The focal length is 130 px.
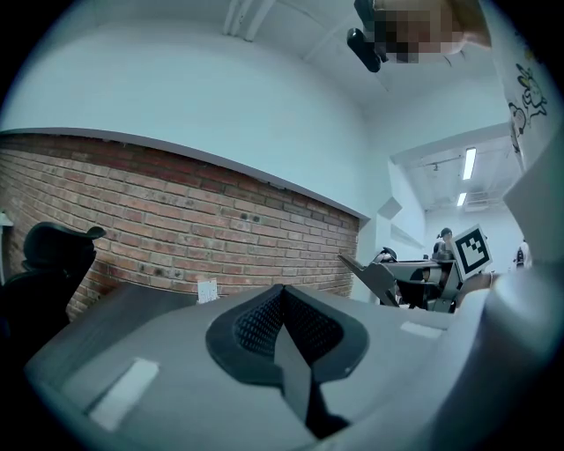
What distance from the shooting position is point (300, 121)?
0.775 metres

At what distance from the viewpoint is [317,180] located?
81.0 cm

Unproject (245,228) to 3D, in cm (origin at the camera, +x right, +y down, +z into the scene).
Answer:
(-20.9, 3.2, 70.5)

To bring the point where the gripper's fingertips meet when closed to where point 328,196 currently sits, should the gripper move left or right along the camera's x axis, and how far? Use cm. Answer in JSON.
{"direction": "right", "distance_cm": 28.6}

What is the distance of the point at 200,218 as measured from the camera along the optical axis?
0.593 metres

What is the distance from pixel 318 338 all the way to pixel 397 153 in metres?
1.706

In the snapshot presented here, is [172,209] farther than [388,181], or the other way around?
[388,181]

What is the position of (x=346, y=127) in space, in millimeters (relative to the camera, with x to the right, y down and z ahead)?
(625, -954, 1084)

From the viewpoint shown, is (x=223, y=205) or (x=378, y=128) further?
(x=378, y=128)

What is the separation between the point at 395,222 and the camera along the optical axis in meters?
1.510

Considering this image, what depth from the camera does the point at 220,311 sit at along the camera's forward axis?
65 mm

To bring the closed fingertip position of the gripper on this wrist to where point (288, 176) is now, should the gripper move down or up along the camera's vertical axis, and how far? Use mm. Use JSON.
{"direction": "up", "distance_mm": 305}

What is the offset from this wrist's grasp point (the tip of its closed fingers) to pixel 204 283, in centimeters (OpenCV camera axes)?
(-32.0, 18.6, 34.4)

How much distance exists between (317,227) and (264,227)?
0.413 meters

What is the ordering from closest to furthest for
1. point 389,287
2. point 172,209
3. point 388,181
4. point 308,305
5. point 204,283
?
point 308,305
point 389,287
point 204,283
point 172,209
point 388,181

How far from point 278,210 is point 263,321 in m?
0.750

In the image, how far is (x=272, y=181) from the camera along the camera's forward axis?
2.394 feet

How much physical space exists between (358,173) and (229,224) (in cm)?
114.9

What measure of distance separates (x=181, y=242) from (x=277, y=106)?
3.181 ft

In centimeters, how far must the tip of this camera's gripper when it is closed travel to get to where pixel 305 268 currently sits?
83.6

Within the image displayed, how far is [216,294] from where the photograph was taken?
48.6 centimetres

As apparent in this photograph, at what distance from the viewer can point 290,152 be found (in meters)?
0.717

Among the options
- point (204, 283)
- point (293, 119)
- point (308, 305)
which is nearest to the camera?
point (308, 305)

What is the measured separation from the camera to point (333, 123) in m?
0.972

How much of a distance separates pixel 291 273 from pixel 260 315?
2.642ft

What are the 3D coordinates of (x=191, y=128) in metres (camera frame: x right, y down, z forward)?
(-0.420, -0.432, 0.456)

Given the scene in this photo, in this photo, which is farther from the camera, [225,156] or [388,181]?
[388,181]
